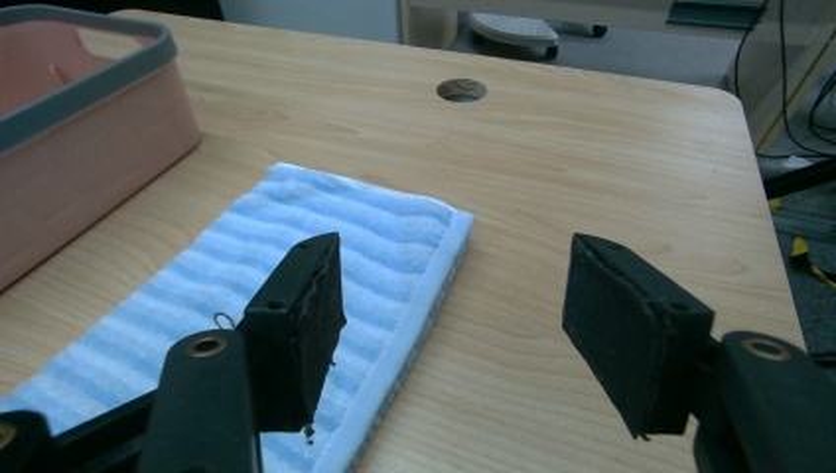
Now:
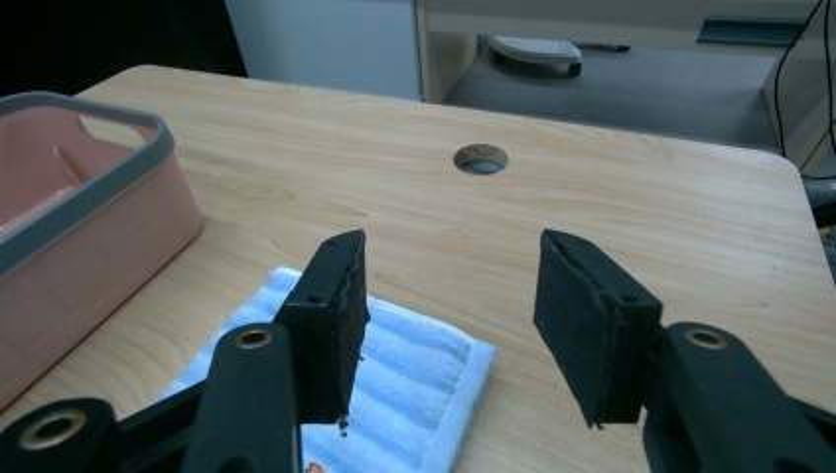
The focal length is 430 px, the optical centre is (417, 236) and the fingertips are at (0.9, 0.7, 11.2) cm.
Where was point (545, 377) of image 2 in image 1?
[517, 247]
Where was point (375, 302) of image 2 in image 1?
[367, 187]
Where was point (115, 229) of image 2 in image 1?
[122, 122]
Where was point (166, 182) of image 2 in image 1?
[169, 86]
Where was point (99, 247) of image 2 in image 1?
[108, 136]
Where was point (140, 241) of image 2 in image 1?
[145, 139]
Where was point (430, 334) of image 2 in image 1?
[417, 205]
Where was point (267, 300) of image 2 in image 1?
[265, 189]
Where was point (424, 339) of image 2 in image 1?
[411, 210]
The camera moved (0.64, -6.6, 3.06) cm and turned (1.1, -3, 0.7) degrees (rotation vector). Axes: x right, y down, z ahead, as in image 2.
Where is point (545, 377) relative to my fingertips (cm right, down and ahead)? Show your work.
Match in image 1: (517, 247)
Lens distortion: small
With the camera's turn undone = (517, 247) rotated by (-1.1, 3, -0.7) degrees = (541, 254)
Shift in y = 254 - 377 = -123 px
Pixels from centre = 254 - 236 = 18 px
Depth = (focal length * move down - pixels from centre * move ahead) / shift = (430 * (-6.6) - 18 * 3.06) / (-123) = (-2838 - 55.08) / (-123) = -2893.08 / (-123) = 23.5 cm
Right of the camera = (x - centre x) * depth / focal length = (545 - 417) * 23.5 / 430 = 7.0 cm
Down from the camera = (y - centre y) * depth / focal length = (377 - 236) * 23.5 / 430 = 7.7 cm
Offset = (right, down, depth) - fingertips = (7.0, 7.7, 23.5) - (0.9, 0.7, 11.2) = (6.1, 7.0, 12.3) cm
Between the fingers? no
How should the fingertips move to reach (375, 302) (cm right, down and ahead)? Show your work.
Match in image 1: (367, 187)
Lens distortion: small
With the camera's turn undone = (367, 187) rotated by (-1.1, 3, -0.7) degrees = (389, 196)
Shift in y = 196 - 302 = -106 px
Pixels from centre = 196 - 236 = -40 px
Depth = (focal length * move down - pixels from centre * move ahead) / shift = (430 * (-6.6) - (-40) * 3.06) / (-106) = (-2838 - (-122.4)) / (-106) = -2715.6 / (-106) = 25.6 cm
Right of the camera = (x - centre x) * depth / focal length = (375 - 417) * 25.6 / 430 = -2.5 cm
Down from the camera = (y - centre y) * depth / focal length = (302 - 236) * 25.6 / 430 = 3.9 cm
Offset = (right, down, depth) - fingertips = (-2.5, 3.9, 25.6) - (0.9, 0.7, 11.2) = (-3.4, 3.2, 14.4) cm
Between the fingers? no
